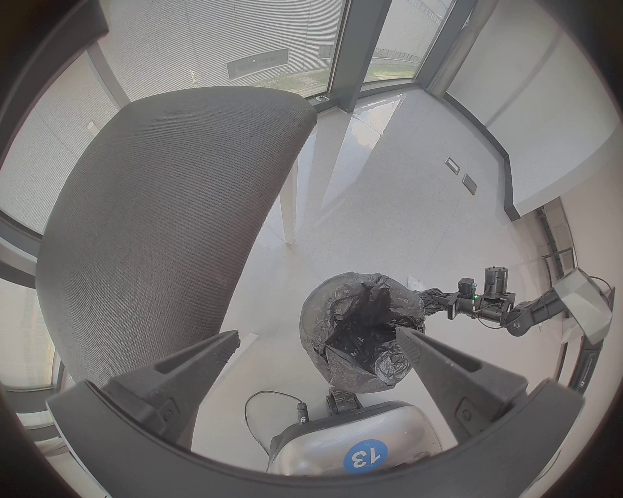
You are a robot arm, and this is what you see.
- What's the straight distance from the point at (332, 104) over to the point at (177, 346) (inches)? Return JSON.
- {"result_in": 44.2}
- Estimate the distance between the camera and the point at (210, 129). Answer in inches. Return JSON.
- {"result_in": 4.0}
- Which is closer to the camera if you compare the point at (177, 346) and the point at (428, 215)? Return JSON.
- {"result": "point at (177, 346)"}
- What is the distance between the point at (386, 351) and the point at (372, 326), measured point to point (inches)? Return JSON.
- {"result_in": 2.9}
